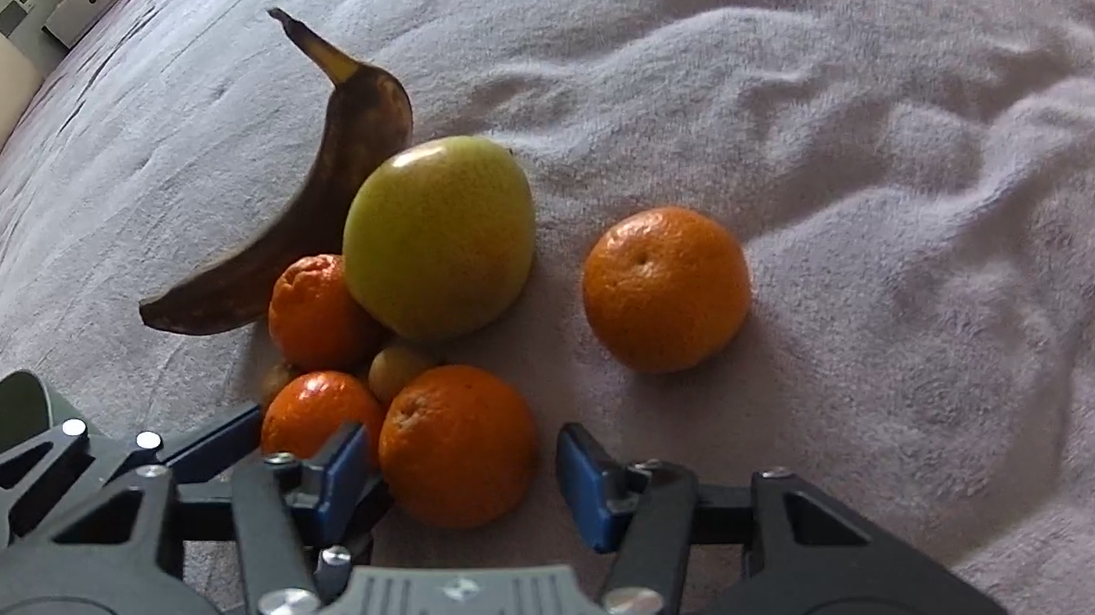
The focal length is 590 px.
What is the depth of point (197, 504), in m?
0.087
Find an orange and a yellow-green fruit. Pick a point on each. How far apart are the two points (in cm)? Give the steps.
Orange: at (665, 287), depth ≈ 14.4 cm
Yellow-green fruit: at (439, 227), depth ≈ 17.1 cm
Offset in the image plane ≈ 6.1 cm
Depth offset = 17.1 - 14.4 = 2.7 cm
Total distance = √(offset in the image plane² + depth offset²) = √(6.1² + 2.7²) = 6.7 cm
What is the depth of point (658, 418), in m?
0.159
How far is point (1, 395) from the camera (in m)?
0.241
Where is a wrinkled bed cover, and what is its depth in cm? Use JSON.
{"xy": [804, 8], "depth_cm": 19.6}
